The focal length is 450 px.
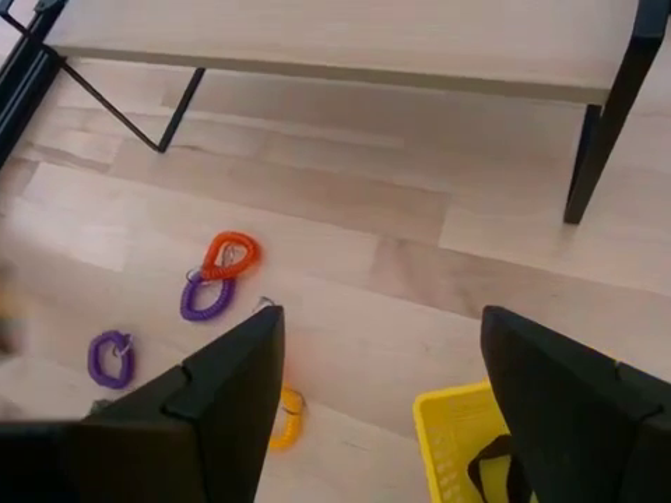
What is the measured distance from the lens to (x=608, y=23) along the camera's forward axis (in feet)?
0.707

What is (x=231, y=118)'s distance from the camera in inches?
18.60

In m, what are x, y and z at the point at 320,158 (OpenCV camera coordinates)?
(-0.013, -0.086, 0.422)

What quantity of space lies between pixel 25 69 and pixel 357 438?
61.9 cm

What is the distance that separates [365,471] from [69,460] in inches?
12.46

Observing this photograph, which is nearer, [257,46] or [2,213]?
[257,46]

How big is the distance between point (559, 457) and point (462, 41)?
0.220 meters

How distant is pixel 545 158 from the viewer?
0.360 meters

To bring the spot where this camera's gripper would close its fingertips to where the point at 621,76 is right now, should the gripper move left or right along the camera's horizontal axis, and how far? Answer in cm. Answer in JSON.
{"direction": "right", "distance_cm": 10.9}

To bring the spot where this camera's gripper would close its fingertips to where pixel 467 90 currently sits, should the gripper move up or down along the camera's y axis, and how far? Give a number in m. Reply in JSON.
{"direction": "up", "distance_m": 0.103}

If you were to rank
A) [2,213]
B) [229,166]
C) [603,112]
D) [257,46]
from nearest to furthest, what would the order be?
1. [603,112]
2. [257,46]
3. [229,166]
4. [2,213]

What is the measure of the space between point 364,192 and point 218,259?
14.3 centimetres

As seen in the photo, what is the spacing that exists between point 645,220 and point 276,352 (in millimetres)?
331

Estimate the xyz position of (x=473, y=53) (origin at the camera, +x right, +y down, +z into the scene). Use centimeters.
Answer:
(7.2, -10.3, 23.3)

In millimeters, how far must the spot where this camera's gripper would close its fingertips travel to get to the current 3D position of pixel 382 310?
248

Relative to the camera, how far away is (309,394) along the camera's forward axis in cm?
34.8

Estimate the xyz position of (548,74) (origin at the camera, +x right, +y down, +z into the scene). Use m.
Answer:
(0.103, -0.085, 0.215)

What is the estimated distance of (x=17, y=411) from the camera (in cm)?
42.1

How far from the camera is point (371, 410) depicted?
331 mm

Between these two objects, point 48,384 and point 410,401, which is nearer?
point 410,401

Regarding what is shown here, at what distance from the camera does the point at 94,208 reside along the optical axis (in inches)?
19.08

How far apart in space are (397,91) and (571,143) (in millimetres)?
159

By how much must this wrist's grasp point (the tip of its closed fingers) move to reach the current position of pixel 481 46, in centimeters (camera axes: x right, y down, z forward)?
(6.3, -12.4, 12.4)

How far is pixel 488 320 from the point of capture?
0.338 feet

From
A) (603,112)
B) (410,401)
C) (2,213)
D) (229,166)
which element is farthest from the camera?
(2,213)

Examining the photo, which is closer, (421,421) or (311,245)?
(421,421)

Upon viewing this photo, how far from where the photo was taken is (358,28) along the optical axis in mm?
263
